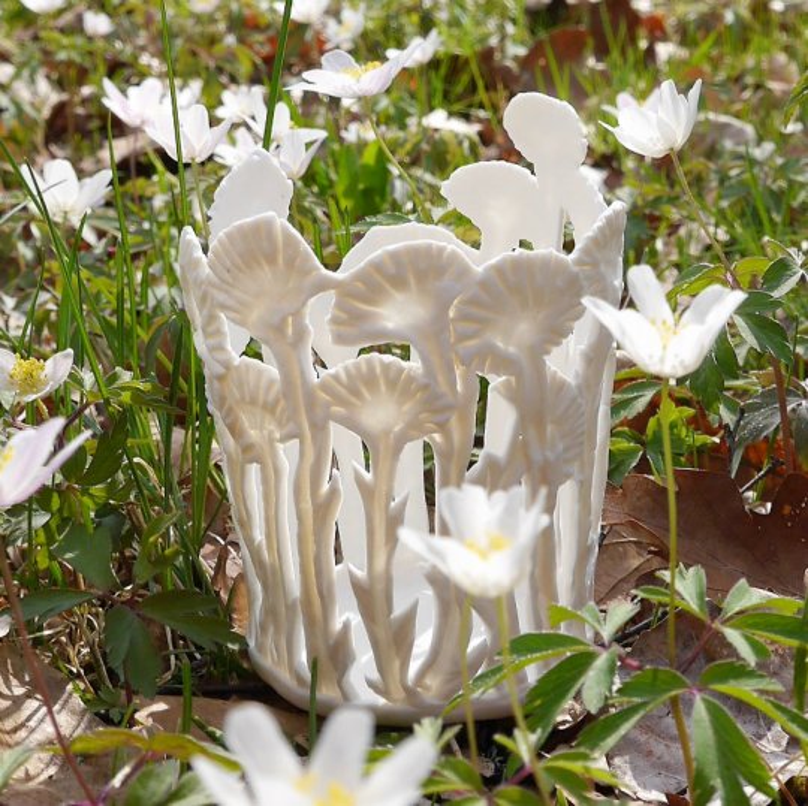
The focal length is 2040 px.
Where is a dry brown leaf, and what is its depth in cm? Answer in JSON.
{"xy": [718, 528], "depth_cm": 52.5}
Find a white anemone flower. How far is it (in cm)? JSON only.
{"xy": [663, 328], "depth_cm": 38.3}
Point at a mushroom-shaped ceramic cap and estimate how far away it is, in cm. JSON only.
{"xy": [400, 295], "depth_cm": 41.0}
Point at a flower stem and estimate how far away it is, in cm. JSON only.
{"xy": [672, 570], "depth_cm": 39.4}
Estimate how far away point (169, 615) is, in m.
0.450
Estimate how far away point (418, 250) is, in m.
0.404
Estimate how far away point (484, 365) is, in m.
0.419
